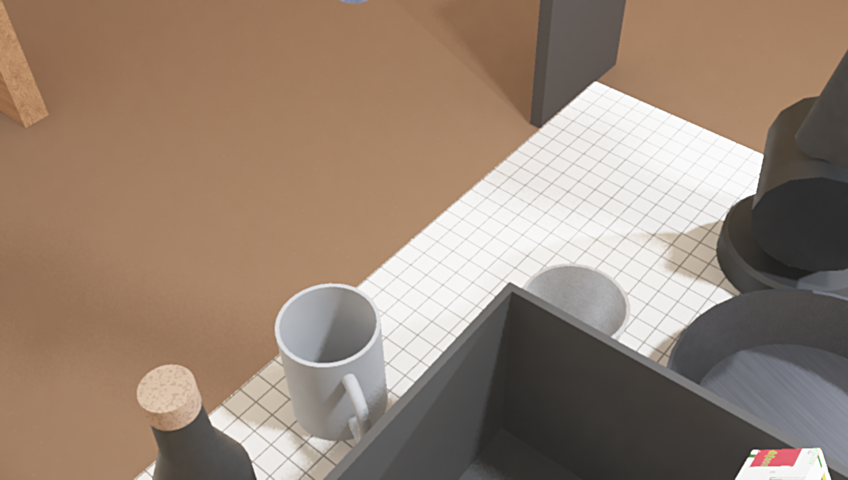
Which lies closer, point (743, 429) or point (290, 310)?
point (743, 429)

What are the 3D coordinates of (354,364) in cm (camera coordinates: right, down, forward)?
(-5.0, 8.9, 64.0)

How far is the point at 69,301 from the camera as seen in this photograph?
1.915 m

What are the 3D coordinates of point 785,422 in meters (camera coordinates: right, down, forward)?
(0.285, 0.144, 0.702)

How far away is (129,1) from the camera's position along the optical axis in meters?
2.749

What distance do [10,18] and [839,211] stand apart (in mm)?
2629

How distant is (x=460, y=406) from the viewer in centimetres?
60.5

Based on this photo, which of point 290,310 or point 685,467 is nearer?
point 685,467

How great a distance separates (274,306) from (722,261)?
4.066ft

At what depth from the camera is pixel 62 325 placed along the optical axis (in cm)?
186.9

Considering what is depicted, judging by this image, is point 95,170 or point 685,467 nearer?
point 685,467

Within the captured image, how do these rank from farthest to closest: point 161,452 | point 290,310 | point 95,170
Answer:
point 95,170 → point 290,310 → point 161,452

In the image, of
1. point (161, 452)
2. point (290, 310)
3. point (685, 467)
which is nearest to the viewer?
point (161, 452)

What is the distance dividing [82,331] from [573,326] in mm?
1530

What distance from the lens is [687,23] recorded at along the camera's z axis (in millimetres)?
2597

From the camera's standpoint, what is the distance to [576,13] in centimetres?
212.6

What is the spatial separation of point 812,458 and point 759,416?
0.866ft

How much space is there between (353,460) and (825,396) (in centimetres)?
42.3

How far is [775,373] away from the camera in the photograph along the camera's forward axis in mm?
734

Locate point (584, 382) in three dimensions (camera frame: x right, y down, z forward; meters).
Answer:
(0.107, 0.095, 0.594)

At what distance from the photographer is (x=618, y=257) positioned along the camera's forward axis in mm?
833

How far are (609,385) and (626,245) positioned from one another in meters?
0.288

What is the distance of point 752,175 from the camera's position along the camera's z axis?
90.6cm
